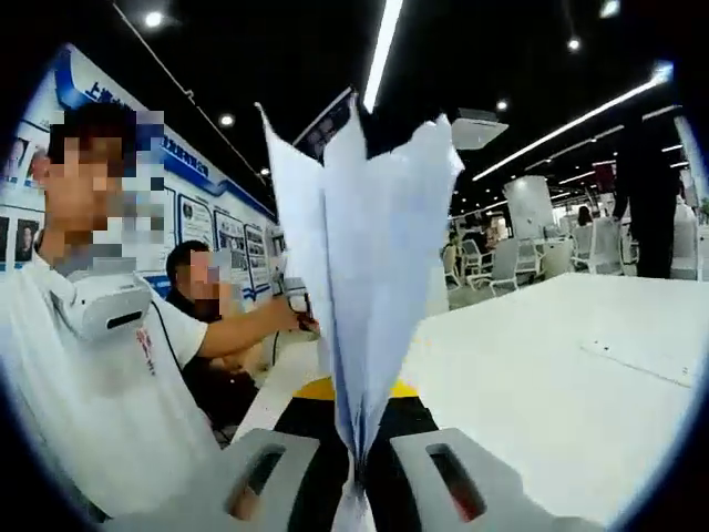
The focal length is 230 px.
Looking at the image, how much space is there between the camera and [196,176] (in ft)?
6.536

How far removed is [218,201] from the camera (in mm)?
2582

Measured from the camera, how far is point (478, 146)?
10.084ft

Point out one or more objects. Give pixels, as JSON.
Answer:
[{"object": "table", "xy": [554, 366]}]

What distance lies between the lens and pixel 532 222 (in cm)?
456.5

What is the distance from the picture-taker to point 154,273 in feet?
4.115

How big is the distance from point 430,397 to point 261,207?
495.8 centimetres

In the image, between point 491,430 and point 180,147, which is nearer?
point 491,430

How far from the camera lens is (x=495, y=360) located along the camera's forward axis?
32.7cm

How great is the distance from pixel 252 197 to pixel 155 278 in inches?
118.49

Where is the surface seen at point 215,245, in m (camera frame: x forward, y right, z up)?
(2.385, -1.639, 0.274)

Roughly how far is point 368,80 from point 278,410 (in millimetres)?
2391

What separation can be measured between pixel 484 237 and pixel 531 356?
4554 mm

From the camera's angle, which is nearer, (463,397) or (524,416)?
(524,416)

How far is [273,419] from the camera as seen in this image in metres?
0.283

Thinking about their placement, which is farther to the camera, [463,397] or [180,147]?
[180,147]

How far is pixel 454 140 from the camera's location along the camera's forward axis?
2.880 m

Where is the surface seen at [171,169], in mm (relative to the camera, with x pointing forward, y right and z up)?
(1514, -1708, 928)
